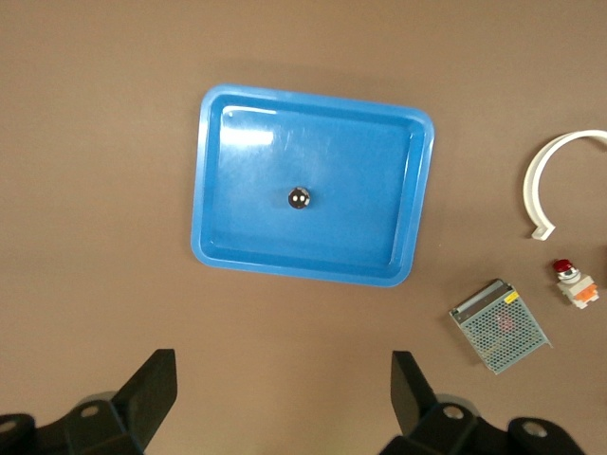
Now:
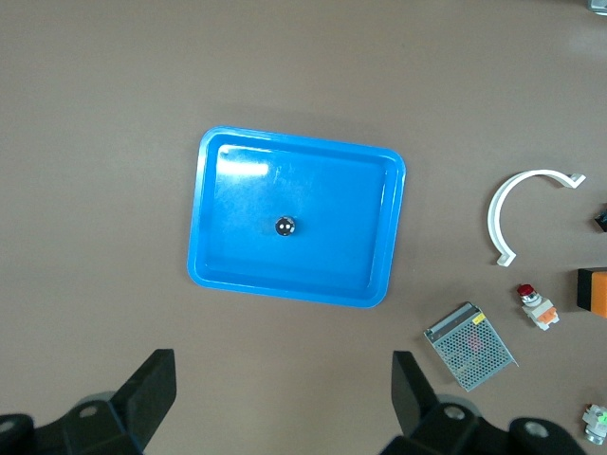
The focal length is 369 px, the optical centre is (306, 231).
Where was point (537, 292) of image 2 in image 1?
[576, 268]
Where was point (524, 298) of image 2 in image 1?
[561, 274]
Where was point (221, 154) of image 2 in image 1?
[225, 117]
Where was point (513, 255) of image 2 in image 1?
[552, 227]
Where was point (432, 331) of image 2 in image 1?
[458, 310]
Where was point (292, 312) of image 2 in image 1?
[307, 292]
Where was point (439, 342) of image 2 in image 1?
[467, 323]
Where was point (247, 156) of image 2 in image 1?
[254, 119]
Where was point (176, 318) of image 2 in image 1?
[181, 299]
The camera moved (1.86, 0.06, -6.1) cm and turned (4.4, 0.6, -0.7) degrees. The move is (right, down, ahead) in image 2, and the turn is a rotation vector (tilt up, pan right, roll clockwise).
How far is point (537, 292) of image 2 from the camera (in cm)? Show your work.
In image 1: (576, 268)
Lens distortion: small
With the camera's turn undone = (576, 268) rotated by (-4.4, -0.6, 0.7) degrees = (572, 300)
Parallax in x = 572 - 537 = 35 px
Pixels from centre = 572 - 306 = 266 px
Depth = (focal length * move right - pixels from centre * move ahead) / parallax = (369 * 1.86 - 266 * (-6.1)) / 35 = (686.34 - (-1622.6)) / 35 = 2308.94 / 35 = 66.0 cm
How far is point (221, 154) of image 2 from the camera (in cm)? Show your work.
In image 1: (225, 117)
Lens distortion: small
With the camera's turn undone = (225, 117) rotated by (-4.4, -0.6, 0.7) degrees = (224, 146)
Parallax in y = 146 - 154 = -8 px, too small to triangulate
Depth: about 61.4 cm
